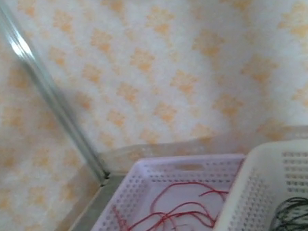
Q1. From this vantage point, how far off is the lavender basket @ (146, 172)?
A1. Approximately 69.9cm.

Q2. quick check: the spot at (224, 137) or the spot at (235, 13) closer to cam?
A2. The spot at (235, 13).

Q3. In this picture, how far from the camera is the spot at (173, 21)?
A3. Approximately 54.3cm.

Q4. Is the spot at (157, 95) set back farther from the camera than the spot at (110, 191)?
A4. No.

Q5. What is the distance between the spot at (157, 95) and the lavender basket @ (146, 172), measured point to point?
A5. Approximately 18.0cm.

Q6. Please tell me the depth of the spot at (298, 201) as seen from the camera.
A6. Approximately 51.7cm.

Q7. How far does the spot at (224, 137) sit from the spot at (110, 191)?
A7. Approximately 33.2cm.

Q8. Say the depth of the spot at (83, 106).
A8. Approximately 78.5cm.

